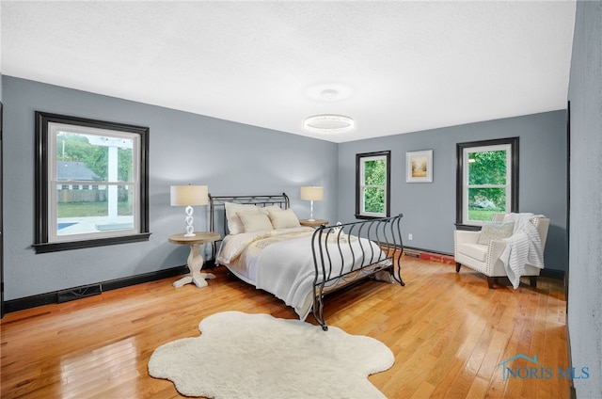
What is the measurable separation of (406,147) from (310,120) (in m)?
3.23

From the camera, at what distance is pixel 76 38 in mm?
2252

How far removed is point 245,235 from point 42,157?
252 centimetres

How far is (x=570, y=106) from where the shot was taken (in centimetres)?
241

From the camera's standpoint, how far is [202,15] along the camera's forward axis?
1.96 metres

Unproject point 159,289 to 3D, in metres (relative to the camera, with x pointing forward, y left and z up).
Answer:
(3.67, 1.89, -1.20)

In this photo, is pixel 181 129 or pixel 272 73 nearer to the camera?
pixel 272 73

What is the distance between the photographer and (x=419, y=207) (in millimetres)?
5613

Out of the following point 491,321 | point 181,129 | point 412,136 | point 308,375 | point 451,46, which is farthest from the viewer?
point 412,136

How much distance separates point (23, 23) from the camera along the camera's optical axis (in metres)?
2.05

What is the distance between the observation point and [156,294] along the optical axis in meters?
3.51

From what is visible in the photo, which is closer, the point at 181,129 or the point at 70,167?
the point at 70,167

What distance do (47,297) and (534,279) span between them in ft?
20.2

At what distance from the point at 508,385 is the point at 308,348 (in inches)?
55.8

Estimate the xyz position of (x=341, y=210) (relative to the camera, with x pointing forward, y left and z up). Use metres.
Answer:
(7.03, -1.05, -0.28)

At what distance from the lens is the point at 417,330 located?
2.60m

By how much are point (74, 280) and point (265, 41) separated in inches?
140

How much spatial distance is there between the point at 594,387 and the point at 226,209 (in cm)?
421

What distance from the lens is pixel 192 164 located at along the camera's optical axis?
441cm

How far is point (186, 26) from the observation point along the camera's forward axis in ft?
6.86

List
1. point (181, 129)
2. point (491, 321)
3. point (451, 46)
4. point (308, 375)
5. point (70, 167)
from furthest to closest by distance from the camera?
point (181, 129)
point (70, 167)
point (491, 321)
point (451, 46)
point (308, 375)

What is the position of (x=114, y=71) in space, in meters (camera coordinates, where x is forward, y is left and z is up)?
(2.88, 1.96, 1.34)

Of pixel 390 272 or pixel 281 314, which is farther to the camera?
pixel 390 272
